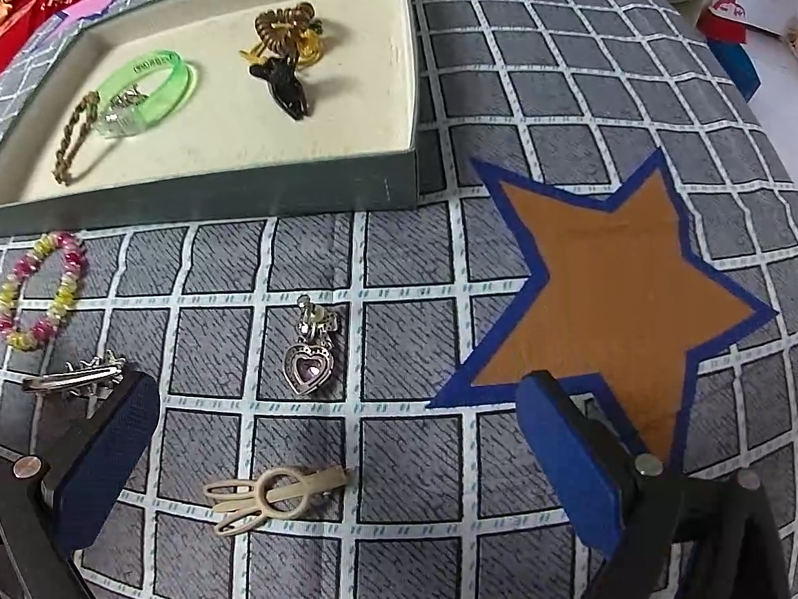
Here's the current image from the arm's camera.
1. For a 0.74 cm opening, is the heart pendant narrow enough?
a) Yes b) No
b)
